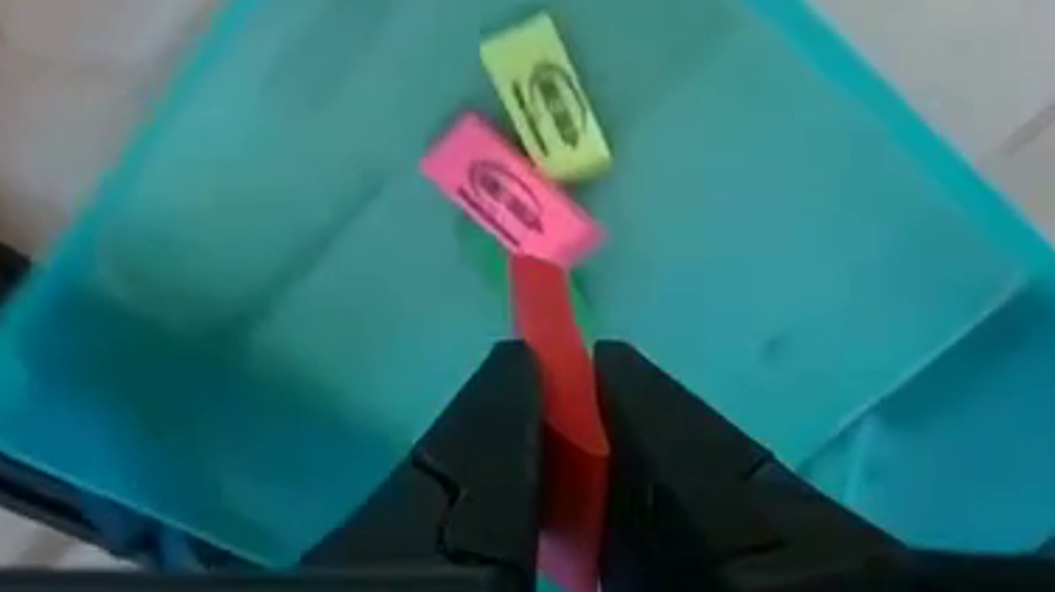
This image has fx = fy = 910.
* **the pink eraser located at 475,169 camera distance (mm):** 240
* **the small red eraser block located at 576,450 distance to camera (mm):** 87
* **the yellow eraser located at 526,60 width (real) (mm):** 20
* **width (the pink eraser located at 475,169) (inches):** 0.8
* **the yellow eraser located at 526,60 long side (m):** 0.044
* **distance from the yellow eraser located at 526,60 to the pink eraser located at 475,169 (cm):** 3.1
